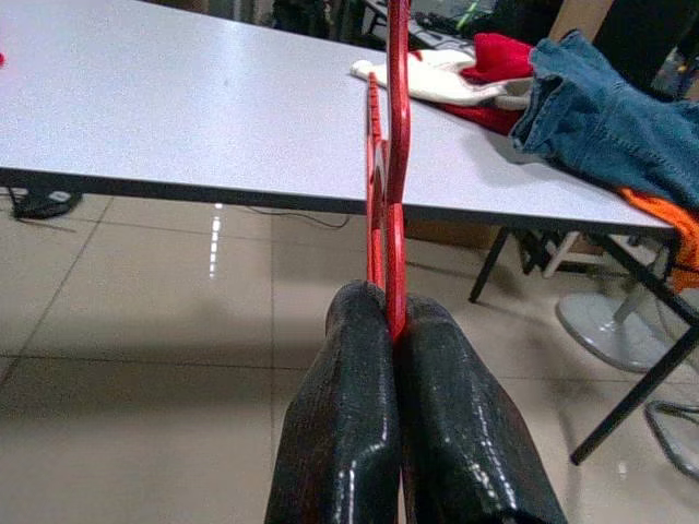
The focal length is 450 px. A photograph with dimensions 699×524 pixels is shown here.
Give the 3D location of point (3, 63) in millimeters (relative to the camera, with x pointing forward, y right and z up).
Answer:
(496, -392, 222)

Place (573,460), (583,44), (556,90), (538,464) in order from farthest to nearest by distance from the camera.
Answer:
(573,460)
(583,44)
(556,90)
(538,464)

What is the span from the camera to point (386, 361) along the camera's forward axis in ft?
0.225

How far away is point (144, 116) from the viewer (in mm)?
464

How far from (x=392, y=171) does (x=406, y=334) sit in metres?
0.029

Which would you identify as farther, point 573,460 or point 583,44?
point 573,460

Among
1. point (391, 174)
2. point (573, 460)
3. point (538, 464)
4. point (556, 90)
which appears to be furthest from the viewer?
point (573, 460)

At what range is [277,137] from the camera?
0.492 metres

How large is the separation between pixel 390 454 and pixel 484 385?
0.69 inches

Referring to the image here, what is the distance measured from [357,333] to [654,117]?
0.718m

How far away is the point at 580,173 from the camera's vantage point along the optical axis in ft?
2.027

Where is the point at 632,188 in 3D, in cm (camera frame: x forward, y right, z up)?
(57.7, 36.8, 9.6)

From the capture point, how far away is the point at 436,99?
73.2 centimetres

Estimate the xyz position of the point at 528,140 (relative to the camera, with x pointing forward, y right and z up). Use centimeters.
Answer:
(56.0, 22.3, 15.4)

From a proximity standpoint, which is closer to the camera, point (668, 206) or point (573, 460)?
point (668, 206)

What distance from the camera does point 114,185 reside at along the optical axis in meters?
0.360

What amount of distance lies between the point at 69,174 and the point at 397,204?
0.358 m

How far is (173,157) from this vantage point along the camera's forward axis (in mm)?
403

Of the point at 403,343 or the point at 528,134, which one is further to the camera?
the point at 528,134

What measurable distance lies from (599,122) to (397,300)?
62.9cm

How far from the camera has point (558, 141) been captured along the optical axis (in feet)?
1.961

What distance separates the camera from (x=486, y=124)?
70.1 cm

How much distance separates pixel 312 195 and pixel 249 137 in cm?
12.9
